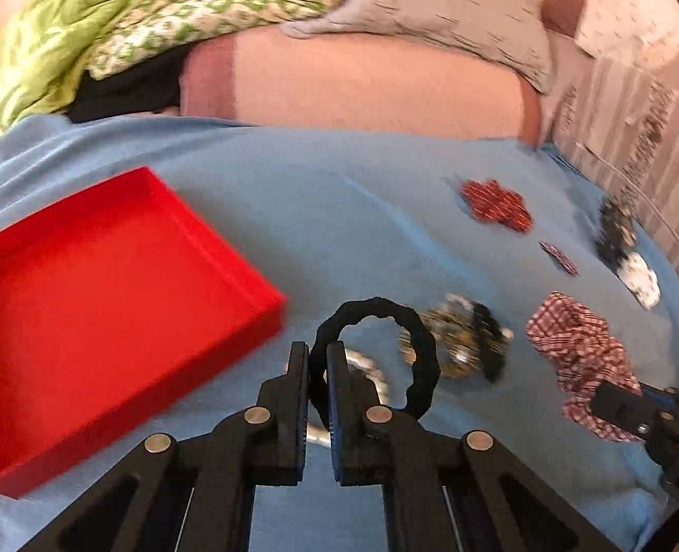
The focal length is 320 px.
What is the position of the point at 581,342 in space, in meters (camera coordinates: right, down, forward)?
(0.131, 0.036, 0.136)

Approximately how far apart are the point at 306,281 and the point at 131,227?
0.181 metres

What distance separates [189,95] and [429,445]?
620 millimetres

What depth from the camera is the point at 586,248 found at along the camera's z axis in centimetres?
37.6

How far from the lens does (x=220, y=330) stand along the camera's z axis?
8.30 inches

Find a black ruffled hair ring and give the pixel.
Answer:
[376, 355]

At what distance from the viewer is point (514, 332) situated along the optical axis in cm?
25.2

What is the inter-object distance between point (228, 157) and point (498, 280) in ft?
1.167

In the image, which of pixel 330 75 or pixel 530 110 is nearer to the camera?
pixel 330 75

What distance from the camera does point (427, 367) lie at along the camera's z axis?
0.120 m

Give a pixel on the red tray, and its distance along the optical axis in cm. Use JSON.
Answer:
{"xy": [121, 316], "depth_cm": 19.7}

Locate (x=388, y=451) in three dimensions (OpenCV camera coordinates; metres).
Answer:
(0.013, 0.043, 0.071)

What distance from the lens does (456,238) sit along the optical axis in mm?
334

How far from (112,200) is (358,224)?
0.262 m

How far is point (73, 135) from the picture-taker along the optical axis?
32.3 cm

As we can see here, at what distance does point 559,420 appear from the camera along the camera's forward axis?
0.192 meters

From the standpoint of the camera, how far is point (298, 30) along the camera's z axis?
0.440m

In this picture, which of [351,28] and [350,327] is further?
[351,28]
